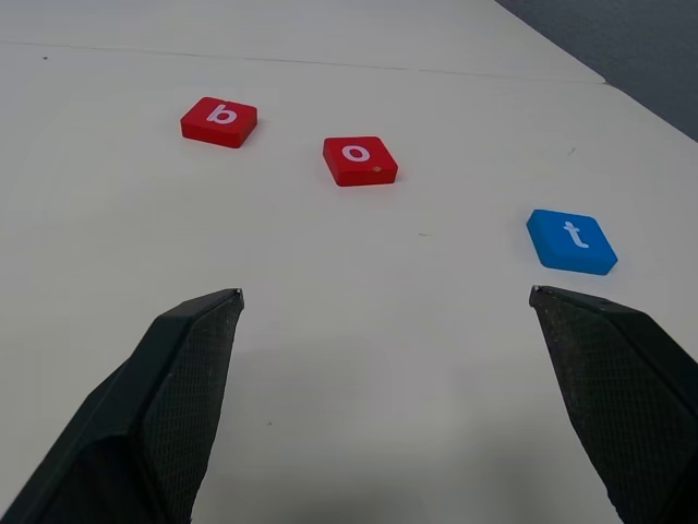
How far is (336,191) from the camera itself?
0.222 m

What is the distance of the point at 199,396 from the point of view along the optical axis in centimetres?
7.5

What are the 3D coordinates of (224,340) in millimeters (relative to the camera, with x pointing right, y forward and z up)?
(-25, 91, -17)

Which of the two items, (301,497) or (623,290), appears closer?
(301,497)

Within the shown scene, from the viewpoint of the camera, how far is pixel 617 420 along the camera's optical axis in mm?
72

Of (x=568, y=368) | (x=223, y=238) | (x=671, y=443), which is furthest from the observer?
(x=223, y=238)

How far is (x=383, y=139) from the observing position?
265mm

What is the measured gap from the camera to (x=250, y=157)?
233 mm

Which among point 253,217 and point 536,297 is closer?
point 536,297

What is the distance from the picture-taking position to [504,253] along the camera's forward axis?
0.209m

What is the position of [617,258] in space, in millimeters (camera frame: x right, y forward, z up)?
(129, 200, 2)

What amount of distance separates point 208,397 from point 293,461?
0.050 meters

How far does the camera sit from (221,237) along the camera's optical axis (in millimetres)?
186

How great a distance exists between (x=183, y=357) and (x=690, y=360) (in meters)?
0.080

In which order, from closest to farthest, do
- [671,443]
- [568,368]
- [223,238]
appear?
[671,443] < [568,368] < [223,238]

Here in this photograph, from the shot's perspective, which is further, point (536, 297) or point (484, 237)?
point (484, 237)

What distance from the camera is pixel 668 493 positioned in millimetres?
62

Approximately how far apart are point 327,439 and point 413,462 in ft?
0.086

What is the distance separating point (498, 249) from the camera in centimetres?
21.0

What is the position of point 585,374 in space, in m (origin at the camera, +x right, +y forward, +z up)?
(0.047, 0.082, -0.022)

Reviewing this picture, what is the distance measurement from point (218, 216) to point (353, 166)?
7.3 cm

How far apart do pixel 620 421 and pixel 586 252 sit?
0.146 metres

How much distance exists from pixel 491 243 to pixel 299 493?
148 millimetres
